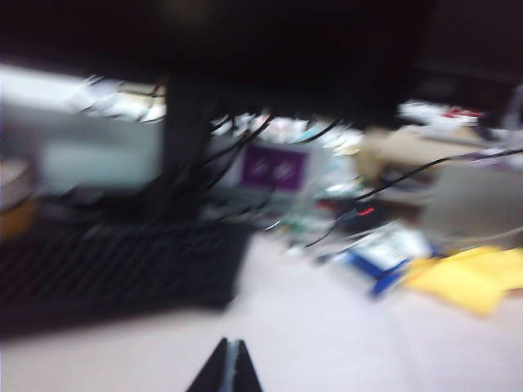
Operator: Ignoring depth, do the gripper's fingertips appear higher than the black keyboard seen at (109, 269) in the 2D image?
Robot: no
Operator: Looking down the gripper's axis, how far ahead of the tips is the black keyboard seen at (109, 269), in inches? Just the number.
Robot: 11.7
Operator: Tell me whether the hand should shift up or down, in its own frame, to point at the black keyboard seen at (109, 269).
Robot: down
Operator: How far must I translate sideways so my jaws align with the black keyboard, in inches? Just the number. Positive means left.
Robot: 7.6
